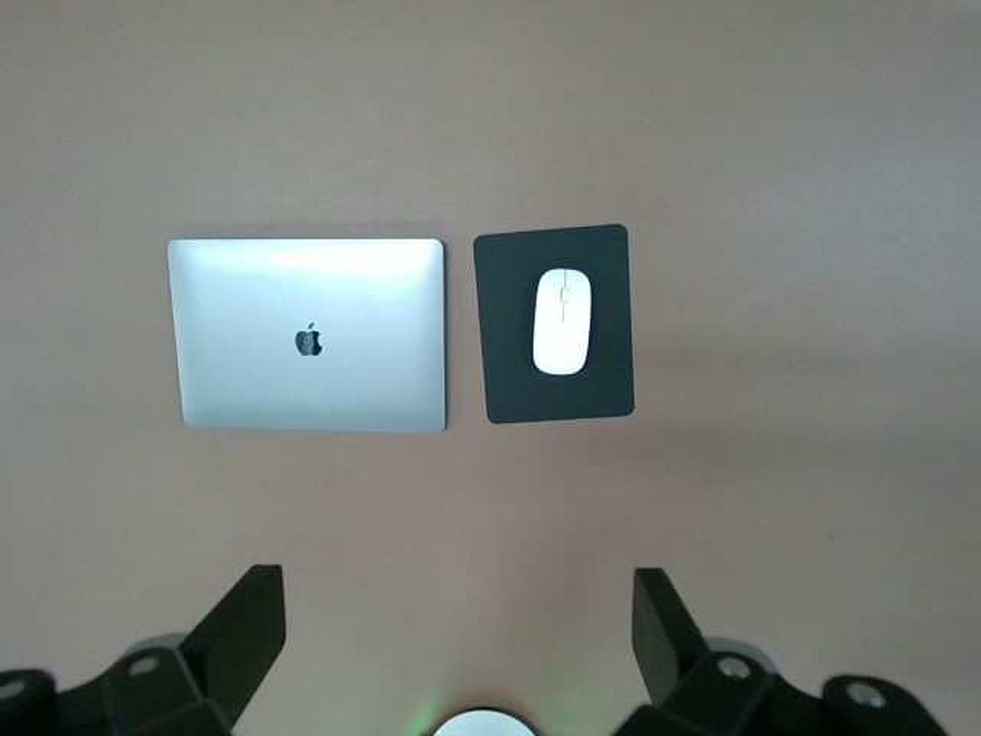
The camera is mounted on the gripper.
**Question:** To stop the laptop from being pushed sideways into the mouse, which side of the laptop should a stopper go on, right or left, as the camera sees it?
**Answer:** Right

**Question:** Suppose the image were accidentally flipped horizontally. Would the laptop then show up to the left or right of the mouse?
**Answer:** Right

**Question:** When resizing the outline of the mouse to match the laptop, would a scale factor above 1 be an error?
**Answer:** No

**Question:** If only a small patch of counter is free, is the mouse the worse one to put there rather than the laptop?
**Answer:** No

